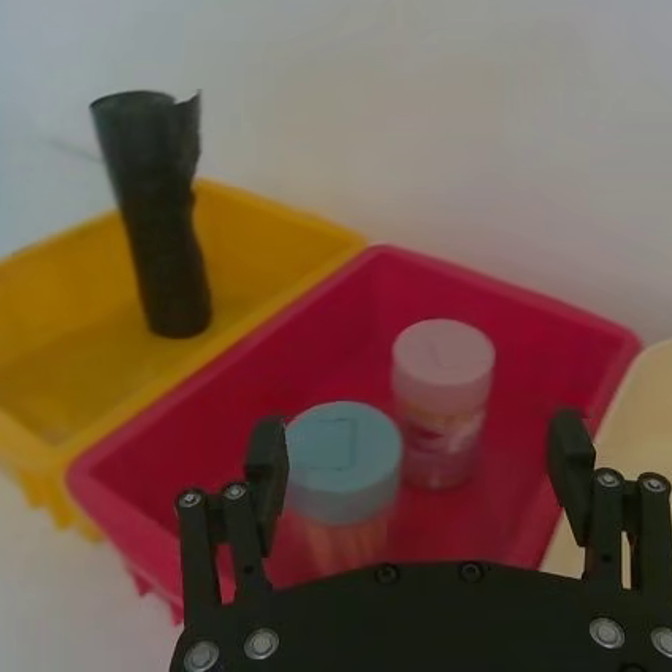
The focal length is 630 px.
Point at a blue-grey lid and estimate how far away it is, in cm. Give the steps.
Position in the image: (343, 442)
Edges: (344, 401), (344, 523)
Size in the image = 523 − 401 = 122 px
True size ≈ 5.1 cm
Depth = focal length × true size ÷ size in the image = 630 × 5.1 ÷ 122 = 26.3 cm
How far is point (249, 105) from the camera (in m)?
0.523
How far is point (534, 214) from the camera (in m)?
0.430
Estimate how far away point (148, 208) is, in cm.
37.5
